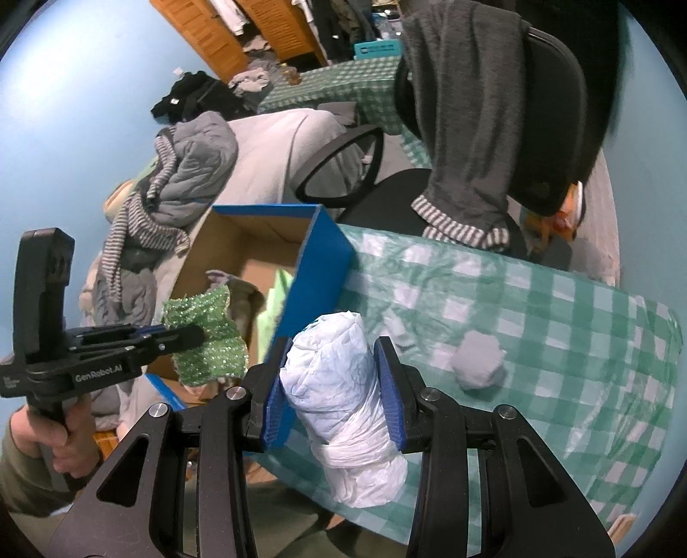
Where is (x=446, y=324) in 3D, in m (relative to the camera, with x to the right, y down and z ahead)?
(0.138, 0.055, 0.296)

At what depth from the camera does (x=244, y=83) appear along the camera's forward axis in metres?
1.584

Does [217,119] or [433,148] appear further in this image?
[217,119]

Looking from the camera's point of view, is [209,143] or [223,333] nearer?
[223,333]

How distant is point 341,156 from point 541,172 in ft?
3.304

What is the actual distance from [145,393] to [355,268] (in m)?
1.067

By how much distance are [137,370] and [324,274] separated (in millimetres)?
237

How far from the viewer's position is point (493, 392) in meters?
0.240

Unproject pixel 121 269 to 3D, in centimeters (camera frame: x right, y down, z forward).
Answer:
(-97.1, -4.2, 94.2)

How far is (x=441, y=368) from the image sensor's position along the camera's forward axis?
27.8cm

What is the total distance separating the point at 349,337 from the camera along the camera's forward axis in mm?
100

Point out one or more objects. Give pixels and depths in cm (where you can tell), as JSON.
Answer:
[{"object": "green checked counter", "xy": [558, 335]}, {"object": "small grey balled sock", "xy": [479, 361], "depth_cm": 23.1}]

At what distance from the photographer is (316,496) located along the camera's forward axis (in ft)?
0.868

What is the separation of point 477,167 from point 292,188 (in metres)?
0.439

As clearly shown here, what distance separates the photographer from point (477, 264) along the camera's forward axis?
0.303 m

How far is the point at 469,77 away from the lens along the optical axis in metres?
0.338

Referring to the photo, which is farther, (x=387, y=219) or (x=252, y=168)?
(x=252, y=168)

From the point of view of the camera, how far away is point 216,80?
149.2 centimetres
